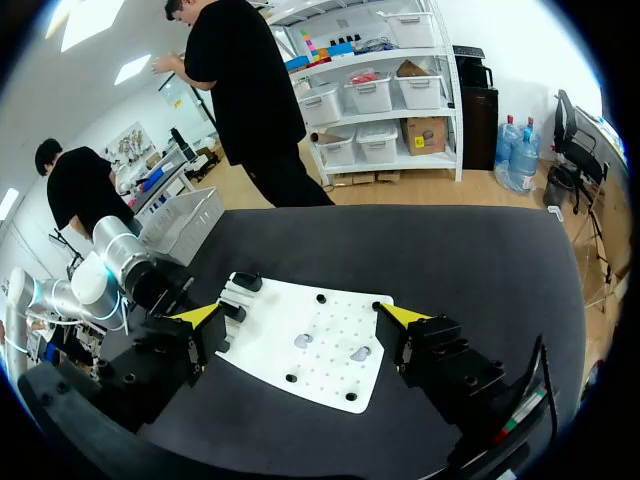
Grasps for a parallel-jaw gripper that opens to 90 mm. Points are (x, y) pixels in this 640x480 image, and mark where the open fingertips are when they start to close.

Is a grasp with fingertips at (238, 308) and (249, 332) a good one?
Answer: Yes

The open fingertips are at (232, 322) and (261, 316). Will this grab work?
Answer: Yes

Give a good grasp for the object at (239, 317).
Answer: [[232, 330], [259, 304]]

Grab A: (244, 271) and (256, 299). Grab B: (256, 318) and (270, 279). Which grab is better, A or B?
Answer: A

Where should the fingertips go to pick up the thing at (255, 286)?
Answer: [[232, 288], [272, 278]]

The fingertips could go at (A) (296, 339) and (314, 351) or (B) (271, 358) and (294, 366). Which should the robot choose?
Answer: A

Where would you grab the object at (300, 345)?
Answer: [[301, 353], [309, 330]]

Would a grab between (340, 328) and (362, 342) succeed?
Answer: No

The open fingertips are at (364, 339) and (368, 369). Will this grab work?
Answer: Yes

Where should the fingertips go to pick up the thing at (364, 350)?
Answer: [[352, 347], [374, 363]]

